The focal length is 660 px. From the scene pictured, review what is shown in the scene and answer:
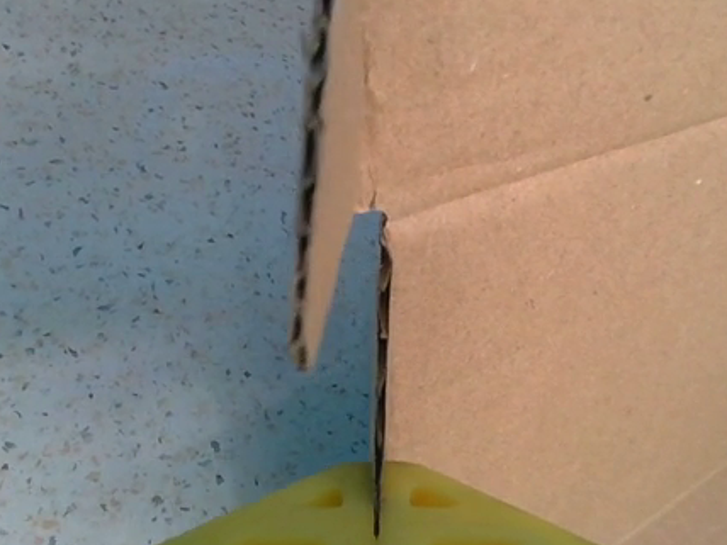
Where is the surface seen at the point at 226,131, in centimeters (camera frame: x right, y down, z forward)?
(-6.2, -6.4, 30.1)

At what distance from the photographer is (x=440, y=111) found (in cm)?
9.2

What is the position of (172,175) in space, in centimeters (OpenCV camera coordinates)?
(-8.1, -4.1, 28.2)

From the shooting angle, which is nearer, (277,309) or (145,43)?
(277,309)

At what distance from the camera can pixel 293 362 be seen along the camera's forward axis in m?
0.267

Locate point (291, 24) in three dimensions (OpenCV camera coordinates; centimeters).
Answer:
(-3.8, -13.0, 34.3)

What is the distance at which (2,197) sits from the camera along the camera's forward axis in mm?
252

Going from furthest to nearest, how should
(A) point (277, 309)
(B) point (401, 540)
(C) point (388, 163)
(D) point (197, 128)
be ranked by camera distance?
1. (D) point (197, 128)
2. (A) point (277, 309)
3. (C) point (388, 163)
4. (B) point (401, 540)

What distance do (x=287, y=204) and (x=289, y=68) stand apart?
7.9 cm

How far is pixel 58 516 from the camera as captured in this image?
217mm

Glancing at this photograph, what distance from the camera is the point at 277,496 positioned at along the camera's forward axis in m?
0.080

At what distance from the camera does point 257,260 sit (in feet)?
0.921

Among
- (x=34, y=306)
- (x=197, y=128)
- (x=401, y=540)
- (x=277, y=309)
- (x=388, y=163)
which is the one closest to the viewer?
(x=401, y=540)

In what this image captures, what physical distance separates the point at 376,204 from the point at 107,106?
229 mm

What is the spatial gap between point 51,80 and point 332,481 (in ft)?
0.845

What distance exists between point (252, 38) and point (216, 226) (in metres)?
0.110

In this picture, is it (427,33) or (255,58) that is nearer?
(427,33)

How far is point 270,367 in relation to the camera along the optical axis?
264 millimetres

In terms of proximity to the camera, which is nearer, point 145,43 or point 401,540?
point 401,540

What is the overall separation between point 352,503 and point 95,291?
20.0 cm

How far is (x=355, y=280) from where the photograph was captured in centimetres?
29.4

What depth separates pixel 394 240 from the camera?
99mm

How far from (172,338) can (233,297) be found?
0.030 metres
